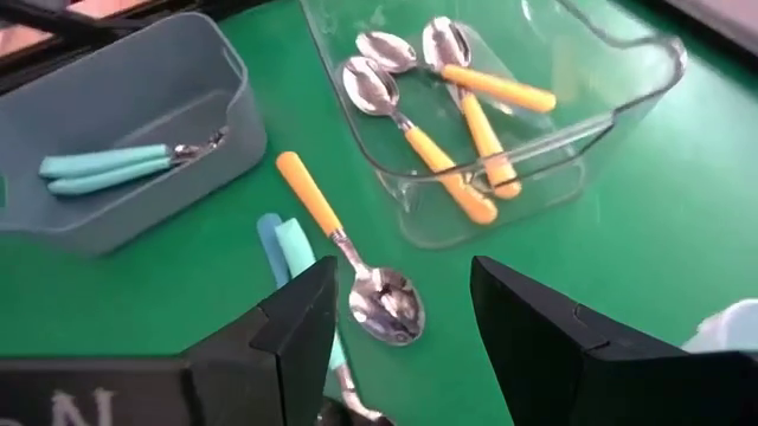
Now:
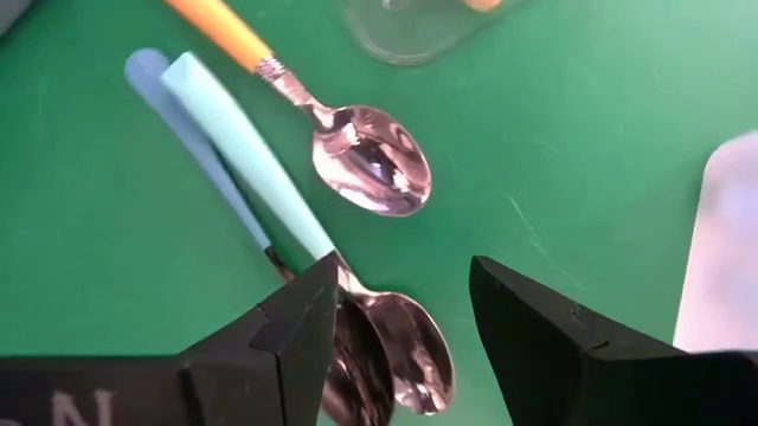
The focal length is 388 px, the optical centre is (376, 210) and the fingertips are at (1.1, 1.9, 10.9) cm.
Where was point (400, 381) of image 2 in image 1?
out of view
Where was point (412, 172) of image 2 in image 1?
[410, 310]
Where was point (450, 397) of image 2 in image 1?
out of view
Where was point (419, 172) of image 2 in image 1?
[414, 307]
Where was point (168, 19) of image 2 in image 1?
[291, 200]
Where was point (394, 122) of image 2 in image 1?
[404, 276]
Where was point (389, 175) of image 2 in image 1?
[394, 311]
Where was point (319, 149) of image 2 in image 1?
[354, 291]
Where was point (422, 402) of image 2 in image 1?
out of view
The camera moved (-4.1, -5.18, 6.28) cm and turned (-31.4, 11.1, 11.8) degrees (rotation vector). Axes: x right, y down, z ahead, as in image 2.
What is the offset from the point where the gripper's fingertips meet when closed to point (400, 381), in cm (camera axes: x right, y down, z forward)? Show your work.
Match in image 1: out of view, so can't triangulate
Estimated depth ≈ 16.4 cm
Right of the camera = (x − centre x) × depth / focal length = (400 − 376) × 16.4 / 388 = 1.0 cm
Down from the camera = (y − centre y) × depth / focal length = (381 − 210) × 16.4 / 388 = 7.2 cm
Offset = (right, down, depth) − fingertips = (1.0, 7.2, 16.4) − (1.1, 1.9, 10.9) = (-0.1, 5.3, 5.5) cm
Would closing now pinch that exact spot? no
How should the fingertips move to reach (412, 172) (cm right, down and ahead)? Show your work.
Match in image 1: (410, 310)
Lens distortion: small
Corrected for the turn = (410, 310) rotated by (31.4, -11.1, -11.8) degrees = (330, 91)
Shift in x = 330 − 412 = -82 px
Pixels from centre = 330 − 376 = -46 px
Depth = (focal length × move right − pixels from centre × move ahead) / shift = (388 × (-4.1) − (-46) × 6.28) / (-82) = (-1590.8 − (-288.88)) / (-82) = -1301.92 / (-82) = 15.9 cm
Right of the camera = (x − centre x) × depth / focal length = (412 − 376) × 15.9 / 388 = 1.5 cm
Down from the camera = (y − centre y) × depth / focal length = (172 − 210) × 15.9 / 388 = -1.6 cm
Offset = (right, down, depth) − fingertips = (1.5, -1.6, 15.9) − (1.1, 1.9, 10.9) = (0.4, -3.5, 5.0) cm
Would closing now pinch that exact spot? no
